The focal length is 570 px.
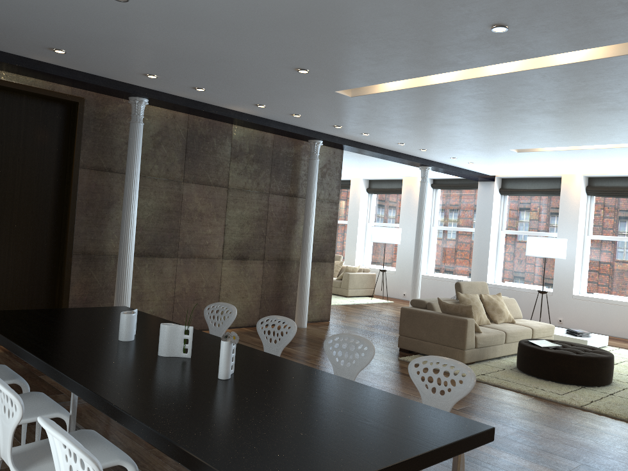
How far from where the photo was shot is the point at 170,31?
454 cm

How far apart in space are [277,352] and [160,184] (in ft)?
12.7

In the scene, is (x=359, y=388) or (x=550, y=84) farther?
(x=550, y=84)

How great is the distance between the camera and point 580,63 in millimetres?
4519

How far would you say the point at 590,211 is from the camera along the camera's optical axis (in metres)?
11.2

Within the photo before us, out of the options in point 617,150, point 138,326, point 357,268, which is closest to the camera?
point 138,326

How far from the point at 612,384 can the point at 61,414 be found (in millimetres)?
5959

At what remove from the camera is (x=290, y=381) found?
9.32 ft

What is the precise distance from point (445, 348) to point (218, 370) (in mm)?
4640

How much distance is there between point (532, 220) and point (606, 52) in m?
8.16

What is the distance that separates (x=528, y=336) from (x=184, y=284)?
190 inches

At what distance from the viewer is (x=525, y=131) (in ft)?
24.1

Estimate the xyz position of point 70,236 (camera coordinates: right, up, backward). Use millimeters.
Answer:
(-2789, -14, -6518)

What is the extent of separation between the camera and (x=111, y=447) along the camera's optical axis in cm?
254

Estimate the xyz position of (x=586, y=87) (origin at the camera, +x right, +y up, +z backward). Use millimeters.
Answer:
(2484, 1349, -5169)

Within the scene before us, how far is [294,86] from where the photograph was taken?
5.97 meters

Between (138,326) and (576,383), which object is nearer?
(138,326)

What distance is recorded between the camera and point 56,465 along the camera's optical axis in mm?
1878

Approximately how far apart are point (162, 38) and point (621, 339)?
9354 millimetres

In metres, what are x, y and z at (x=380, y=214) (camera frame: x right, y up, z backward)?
(1.77, 0.54, -15.03)

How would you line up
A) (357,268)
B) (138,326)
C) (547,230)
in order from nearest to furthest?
(138,326)
(547,230)
(357,268)

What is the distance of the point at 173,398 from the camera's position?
2.42 meters

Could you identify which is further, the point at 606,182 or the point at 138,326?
the point at 606,182
